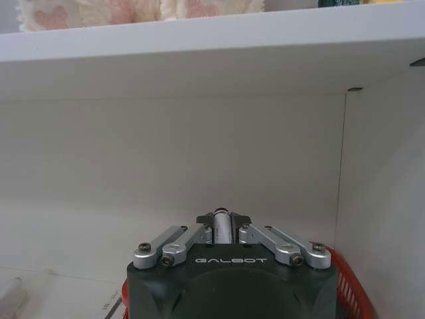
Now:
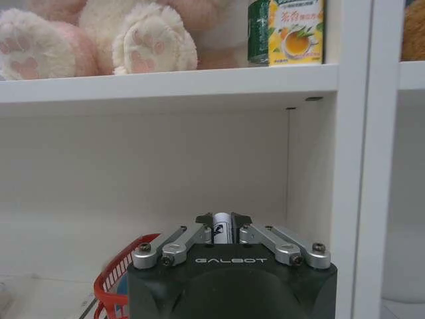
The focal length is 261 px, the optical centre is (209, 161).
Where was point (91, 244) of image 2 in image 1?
[113, 241]
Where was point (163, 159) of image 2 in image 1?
[197, 149]
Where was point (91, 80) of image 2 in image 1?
[138, 26]
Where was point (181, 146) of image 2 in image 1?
[218, 134]
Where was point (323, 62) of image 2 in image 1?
out of view
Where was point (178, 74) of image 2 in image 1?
[260, 16]
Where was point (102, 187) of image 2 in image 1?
[127, 178]
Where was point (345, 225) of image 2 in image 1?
out of view
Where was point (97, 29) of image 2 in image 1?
out of view
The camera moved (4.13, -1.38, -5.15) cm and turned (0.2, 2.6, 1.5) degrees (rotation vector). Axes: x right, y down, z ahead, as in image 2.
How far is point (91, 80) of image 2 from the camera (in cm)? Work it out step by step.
Match in image 1: (138, 26)
Lens distortion: small
Without the rotation = (138, 26) rotated by (-0.2, -2.6, -1.5) degrees = (122, 27)
Disparity in y = 27 − 80 = -53 px
Pixels from centre = 27 − 161 = -134 px
Depth = (focal length × move down − pixels from centre × move ahead) ÷ disparity = (261 × (-1.38) − (-134) × (-5.15)) ÷ (-53) = (-360.18 − 690.1) ÷ (-53) = -1050.28 ÷ (-53) = 19.8 cm
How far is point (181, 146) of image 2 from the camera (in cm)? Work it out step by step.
Match in image 1: (218, 134)
Lens distortion: small
Without the rotation = (218, 134) rotated by (-0.2, -2.6, -1.5) degrees = (205, 135)
Disparity in x = 205 − 181 = 24 px
Pixels from centre = 205 − 209 = -4 px
Depth = (focal length × move right − pixels from centre × move ahead) ÷ disparity = (261 × 4.13 − (-4) × (-5.15)) ÷ 24 = (1077.93 − 20.6) ÷ 24 = 1057.33 ÷ 24 = 44.1 cm
